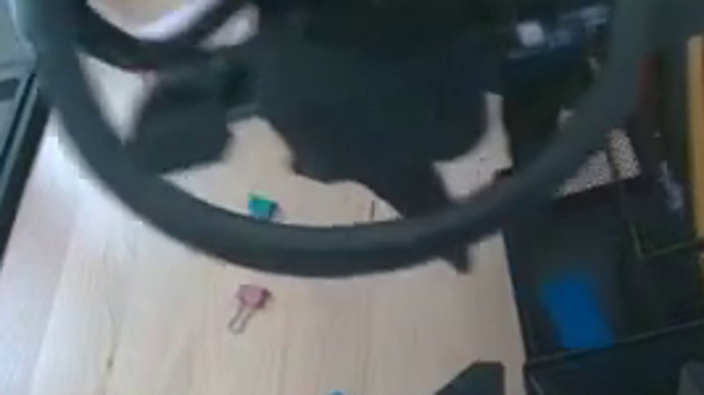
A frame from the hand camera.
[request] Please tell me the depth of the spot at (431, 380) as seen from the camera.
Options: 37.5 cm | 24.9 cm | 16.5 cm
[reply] 37.5 cm
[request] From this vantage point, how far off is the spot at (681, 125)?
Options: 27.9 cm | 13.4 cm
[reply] 27.9 cm
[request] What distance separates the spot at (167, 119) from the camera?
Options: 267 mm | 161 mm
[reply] 267 mm
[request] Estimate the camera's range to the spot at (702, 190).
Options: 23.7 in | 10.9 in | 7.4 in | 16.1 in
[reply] 10.9 in
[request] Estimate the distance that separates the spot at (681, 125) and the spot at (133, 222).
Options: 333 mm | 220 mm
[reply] 333 mm
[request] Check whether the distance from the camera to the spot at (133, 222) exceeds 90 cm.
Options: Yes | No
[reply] No
